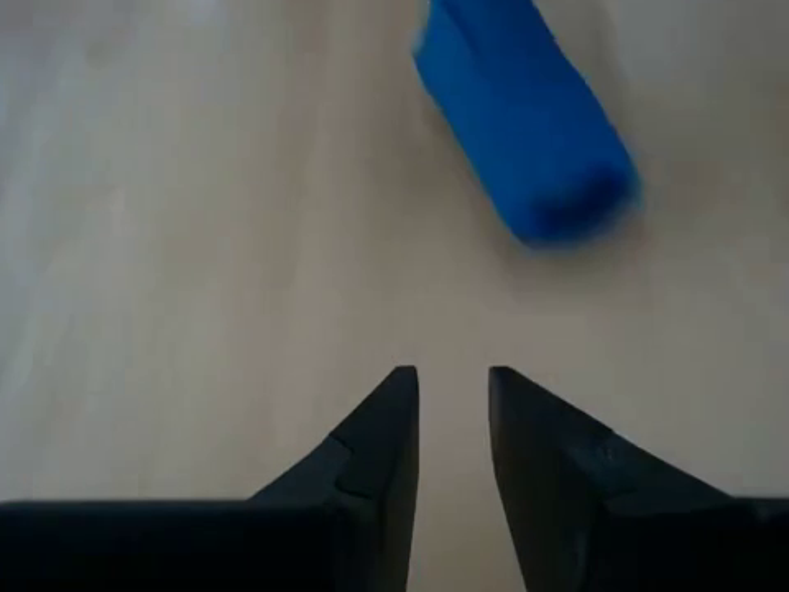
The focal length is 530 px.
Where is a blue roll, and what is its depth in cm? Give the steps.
Location: (549, 157)
Opposite edges: (462, 146), (581, 77)
Apparent size = √((581 - 462)² + (146 - 77)²) = 138 px
Real size ≈ 4.5 cm
Depth = focal length · real size / apparent size = 530 · 4.5 / 138 = 17.3 cm
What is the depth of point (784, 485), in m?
0.141
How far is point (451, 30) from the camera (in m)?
0.194
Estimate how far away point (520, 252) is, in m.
0.189
